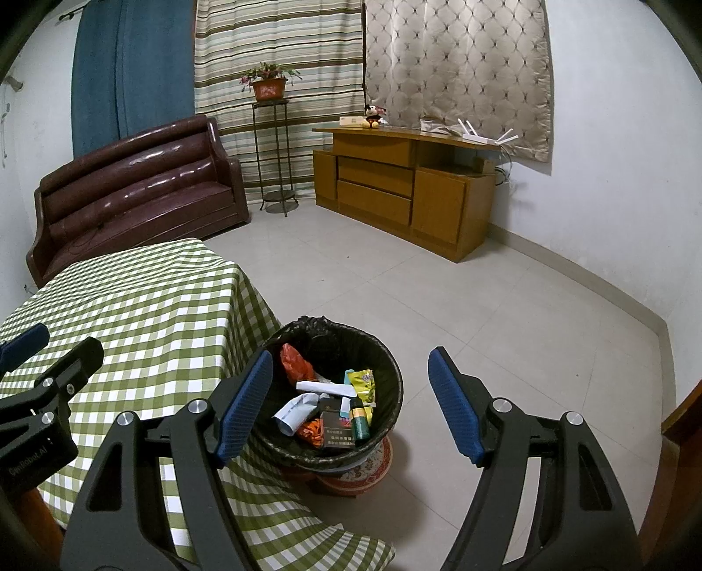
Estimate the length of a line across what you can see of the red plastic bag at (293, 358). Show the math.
Physical span ≈ 6.1 cm
Opposite edges: (288, 343), (302, 380)
Span in the image = √((302 - 288)² + (380 - 343)²) = 40 px
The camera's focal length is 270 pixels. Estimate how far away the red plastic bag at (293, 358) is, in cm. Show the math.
Distance from the camera = focal length × physical span / span in the image = 270 × 6.1 / 40 = 41.2 cm
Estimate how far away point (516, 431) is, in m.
0.059
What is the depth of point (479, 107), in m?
1.307
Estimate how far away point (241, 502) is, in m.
0.159
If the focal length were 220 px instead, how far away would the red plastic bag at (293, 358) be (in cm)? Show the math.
Distance from the camera = focal length × physical span / span in the image = 220 × 6.1 / 40 = 33.5 cm
